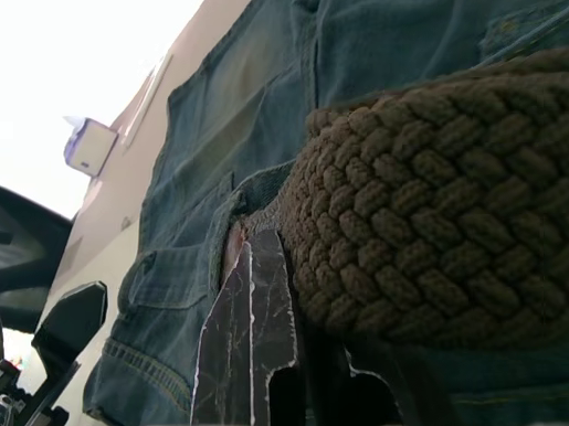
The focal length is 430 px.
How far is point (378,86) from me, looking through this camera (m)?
0.201
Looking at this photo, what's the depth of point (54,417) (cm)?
24.5
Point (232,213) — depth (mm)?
190
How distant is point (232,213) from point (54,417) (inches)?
6.7
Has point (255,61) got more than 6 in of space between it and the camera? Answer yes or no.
yes
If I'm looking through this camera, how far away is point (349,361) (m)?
0.061
